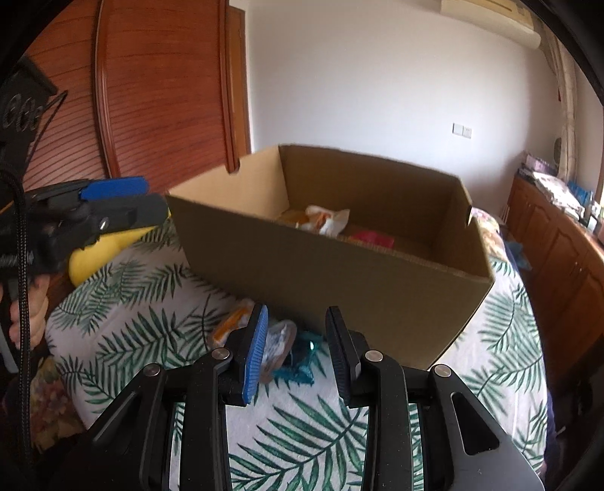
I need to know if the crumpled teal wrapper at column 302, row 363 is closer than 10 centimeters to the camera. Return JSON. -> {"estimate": false}
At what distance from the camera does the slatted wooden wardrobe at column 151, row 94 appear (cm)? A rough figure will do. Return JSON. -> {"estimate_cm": 64}
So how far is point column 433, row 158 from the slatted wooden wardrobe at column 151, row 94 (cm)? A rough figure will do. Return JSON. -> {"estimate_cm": 194}
